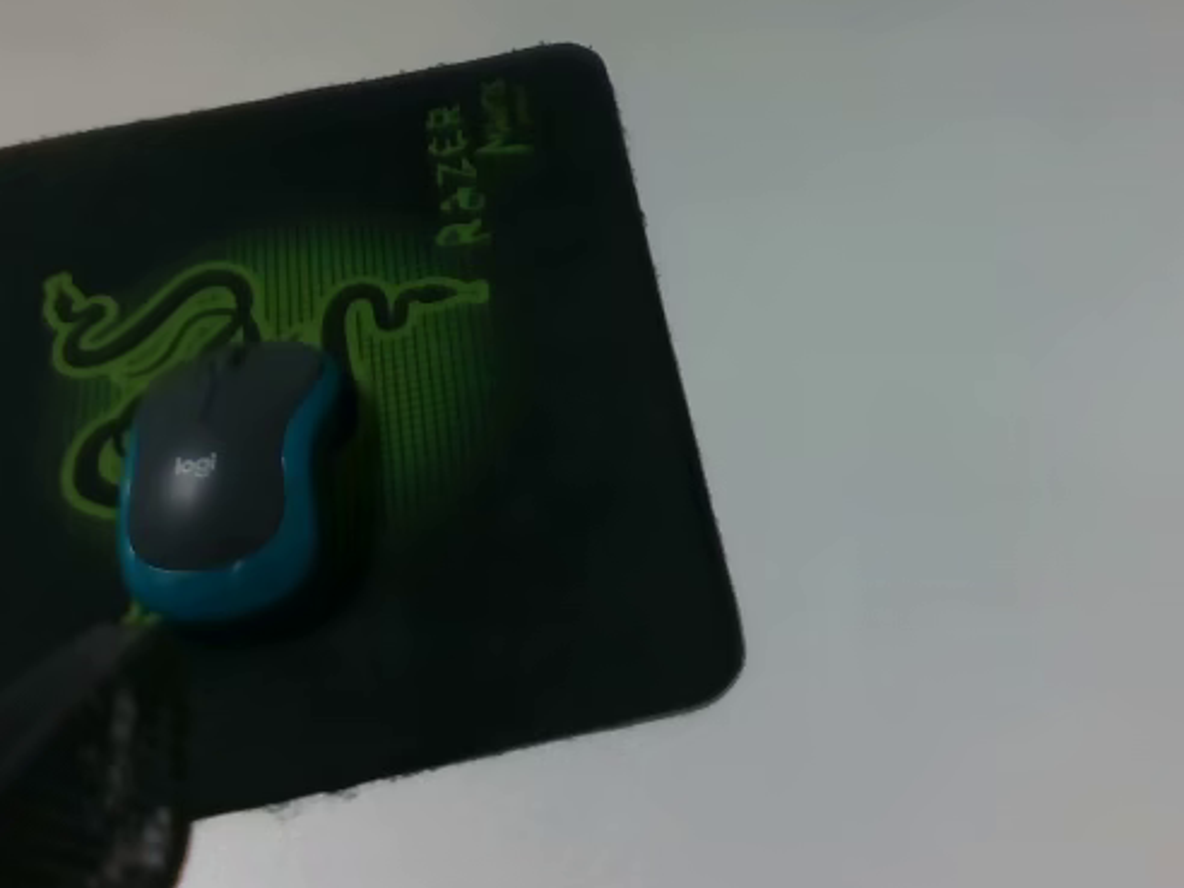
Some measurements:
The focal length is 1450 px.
Could you estimate how far the mouse @ (232,436) is from the camera? (in millimeters) Answer: 402 millimetres
Let's figure out how wide the mouse @ (232,436) is. (in millimeters) Answer: 55 millimetres
